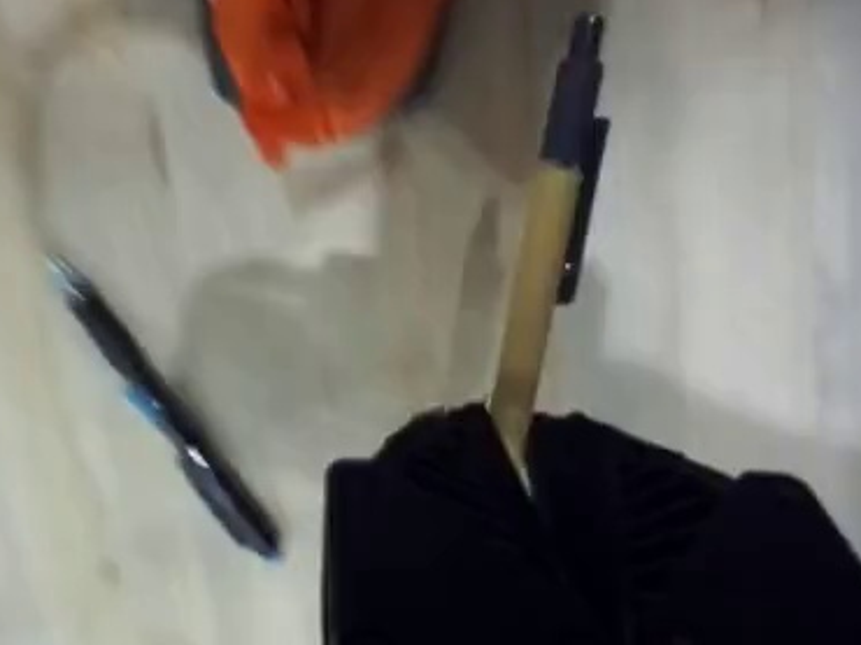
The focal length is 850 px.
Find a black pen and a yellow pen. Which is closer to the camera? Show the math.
Black pen: pixel (161, 410), depth ≈ 33.2 cm
Yellow pen: pixel (534, 308), depth ≈ 18.8 cm
Depths: 18.8 < 33.2
Closer: yellow pen
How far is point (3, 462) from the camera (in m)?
0.353
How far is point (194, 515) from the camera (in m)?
0.351
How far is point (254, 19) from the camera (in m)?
0.231
